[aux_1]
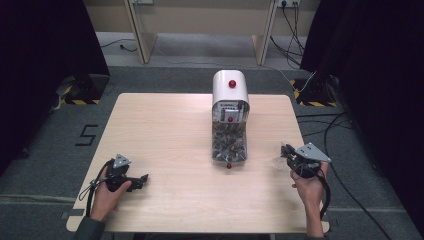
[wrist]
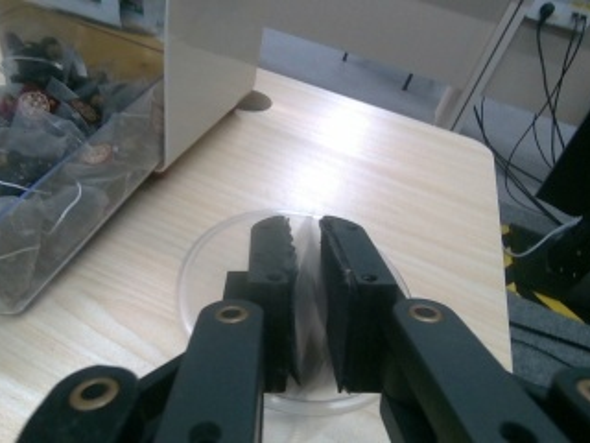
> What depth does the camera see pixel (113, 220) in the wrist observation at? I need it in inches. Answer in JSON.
{"result_in": 9.6}
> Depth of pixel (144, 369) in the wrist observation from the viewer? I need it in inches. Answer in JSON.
{"result_in": 7.2}
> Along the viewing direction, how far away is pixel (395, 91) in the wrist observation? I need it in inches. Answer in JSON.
{"result_in": 85.1}
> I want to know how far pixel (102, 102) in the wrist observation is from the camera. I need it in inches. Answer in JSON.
{"result_in": 9.4}
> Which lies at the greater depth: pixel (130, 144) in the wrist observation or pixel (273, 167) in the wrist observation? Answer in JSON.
{"result": "pixel (273, 167) in the wrist observation"}
